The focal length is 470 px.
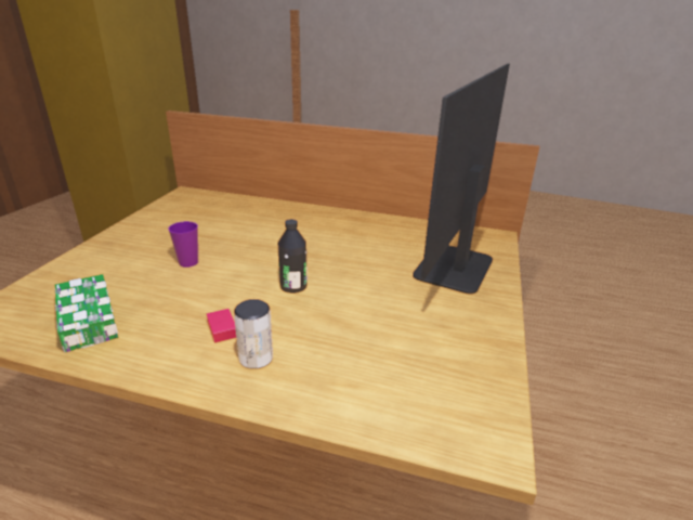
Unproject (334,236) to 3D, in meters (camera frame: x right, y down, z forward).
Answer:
(-0.037, -0.070, 1.408)

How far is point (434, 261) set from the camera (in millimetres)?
1016

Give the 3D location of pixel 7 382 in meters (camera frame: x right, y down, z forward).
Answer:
(-1.261, 0.457, 1.748)

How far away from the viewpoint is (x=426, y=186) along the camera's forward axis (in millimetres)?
1482

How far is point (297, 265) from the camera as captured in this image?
3.607 ft

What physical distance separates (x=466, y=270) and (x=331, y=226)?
448 millimetres

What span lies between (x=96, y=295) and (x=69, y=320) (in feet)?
0.30

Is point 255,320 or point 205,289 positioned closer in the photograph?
point 255,320

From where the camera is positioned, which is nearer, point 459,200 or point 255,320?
point 255,320

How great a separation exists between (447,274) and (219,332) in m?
0.59

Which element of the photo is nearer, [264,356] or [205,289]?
[264,356]

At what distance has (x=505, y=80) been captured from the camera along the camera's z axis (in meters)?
1.25

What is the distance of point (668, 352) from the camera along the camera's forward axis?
6.550ft

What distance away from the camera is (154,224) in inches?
57.03

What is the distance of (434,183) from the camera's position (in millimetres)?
870

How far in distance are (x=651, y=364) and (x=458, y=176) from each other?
1.49 metres

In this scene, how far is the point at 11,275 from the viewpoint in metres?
2.40
